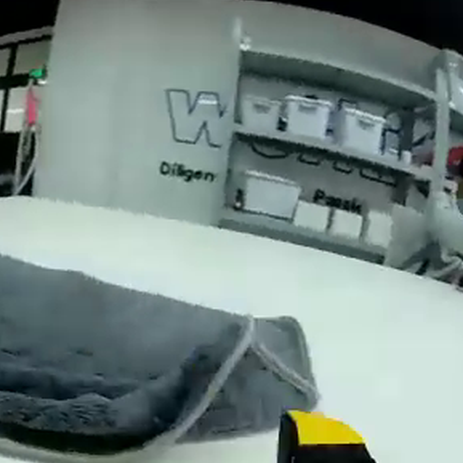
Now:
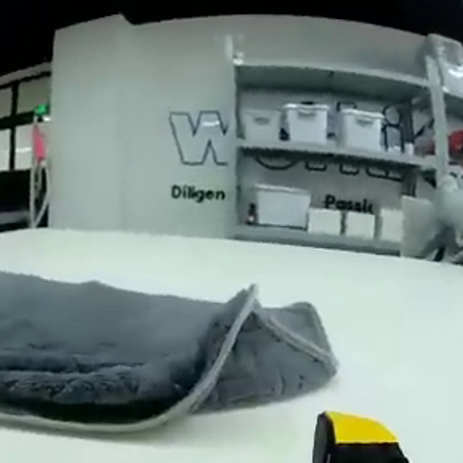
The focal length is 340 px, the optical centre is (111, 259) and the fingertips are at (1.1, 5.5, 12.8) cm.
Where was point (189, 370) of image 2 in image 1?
[170, 401]
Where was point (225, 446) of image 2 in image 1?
out of view
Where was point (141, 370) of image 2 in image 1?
[120, 403]
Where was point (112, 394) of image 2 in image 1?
[89, 427]
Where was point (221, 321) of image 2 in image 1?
[210, 355]
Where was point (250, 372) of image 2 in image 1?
[233, 403]
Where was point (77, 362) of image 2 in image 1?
[53, 381]
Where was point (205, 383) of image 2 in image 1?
[188, 421]
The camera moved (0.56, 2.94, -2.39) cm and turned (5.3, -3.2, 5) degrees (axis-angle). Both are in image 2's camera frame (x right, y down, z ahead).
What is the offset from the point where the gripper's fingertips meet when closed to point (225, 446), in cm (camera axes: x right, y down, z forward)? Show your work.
Match in image 1: out of view, so can't triangulate
Estimated depth ≈ 16.8 cm
Right of the camera ≈ 6.6 cm
Down from the camera ≈ 10.8 cm
Offset = (right, down, depth) − fingertips = (6.6, 10.8, 16.8) − (1.1, 5.5, 12.8) = (5.5, 5.3, 4.0) cm
If I closed now, would that point be between the fingertips? no
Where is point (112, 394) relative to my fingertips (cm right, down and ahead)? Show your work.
Match in image 1: (89, 427)
Lens distortion: too large to triangulate
Estimated depth ≈ 18.3 cm
Right of the camera ≈ 0.1 cm
Down from the camera ≈ 7.7 cm
Offset = (right, down, depth) − fingertips = (0.1, 7.7, 18.3) − (1.1, 5.5, 12.8) = (-1.0, 2.2, 5.5) cm
If I closed now, would that point be between the fingertips? no
